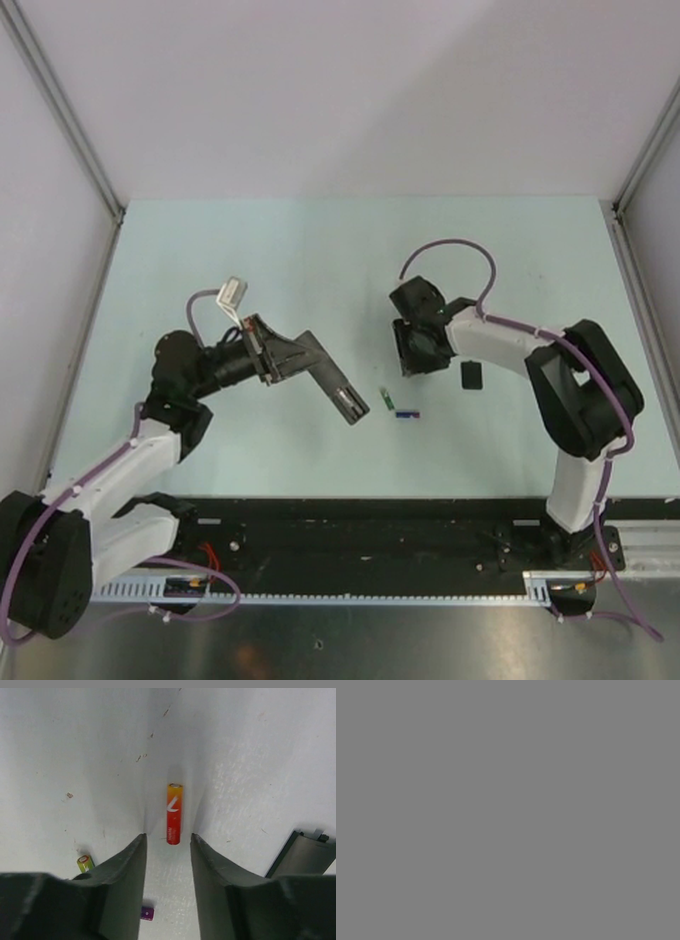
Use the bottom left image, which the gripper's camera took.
Estimate the distance from the fingertips to the red battery at pixel (174, 814). Measure in metres. Return JSON. Answer: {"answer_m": 0.023}
